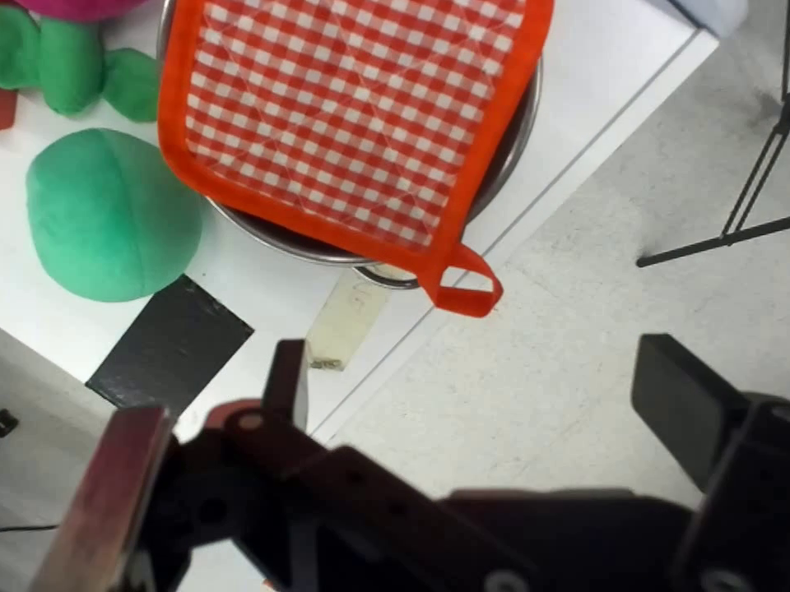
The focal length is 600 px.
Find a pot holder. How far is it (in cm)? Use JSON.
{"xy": [350, 122], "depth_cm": 19.7}
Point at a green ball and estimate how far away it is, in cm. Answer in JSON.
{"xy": [110, 215], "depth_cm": 21.6}
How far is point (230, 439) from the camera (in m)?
0.11
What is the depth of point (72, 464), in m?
1.49
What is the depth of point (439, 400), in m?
1.36
